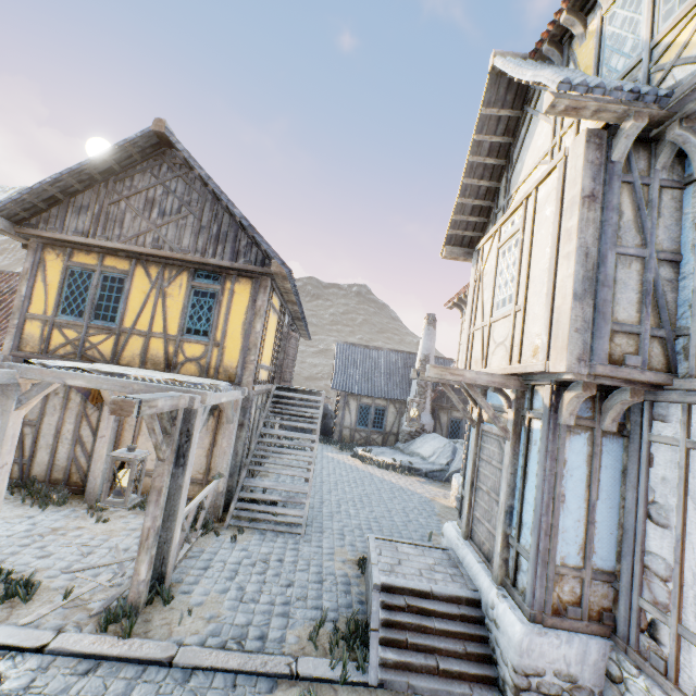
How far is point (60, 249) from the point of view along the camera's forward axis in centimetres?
864

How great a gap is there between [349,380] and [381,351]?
3.33 m

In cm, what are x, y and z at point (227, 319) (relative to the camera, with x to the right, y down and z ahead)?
(-302, -72, 874)

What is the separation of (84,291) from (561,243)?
33.2ft

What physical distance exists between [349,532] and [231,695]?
4816mm

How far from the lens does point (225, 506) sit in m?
8.43

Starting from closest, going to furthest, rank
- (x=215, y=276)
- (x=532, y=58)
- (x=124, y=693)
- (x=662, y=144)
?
(x=124, y=693)
(x=662, y=144)
(x=532, y=58)
(x=215, y=276)

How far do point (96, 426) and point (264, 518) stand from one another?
4616mm

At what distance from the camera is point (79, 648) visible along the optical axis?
13.1 ft

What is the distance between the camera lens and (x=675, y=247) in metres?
4.04

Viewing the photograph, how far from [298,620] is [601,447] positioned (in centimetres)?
482

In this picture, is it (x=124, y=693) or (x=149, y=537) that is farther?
(x=149, y=537)

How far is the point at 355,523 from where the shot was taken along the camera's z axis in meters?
8.92

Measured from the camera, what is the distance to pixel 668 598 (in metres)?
3.59

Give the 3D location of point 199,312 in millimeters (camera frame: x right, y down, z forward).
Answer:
(-3729, -888, 8742)

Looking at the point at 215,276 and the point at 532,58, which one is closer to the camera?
the point at 532,58

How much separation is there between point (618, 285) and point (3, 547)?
983cm

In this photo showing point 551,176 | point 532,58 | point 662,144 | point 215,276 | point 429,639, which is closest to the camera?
point 662,144

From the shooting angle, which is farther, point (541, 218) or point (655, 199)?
point (541, 218)

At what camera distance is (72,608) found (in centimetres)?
466

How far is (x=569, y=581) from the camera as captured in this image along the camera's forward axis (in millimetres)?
4227

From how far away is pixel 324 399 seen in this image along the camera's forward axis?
12133 millimetres

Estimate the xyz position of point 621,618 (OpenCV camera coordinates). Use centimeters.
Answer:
(315, 312, 401)
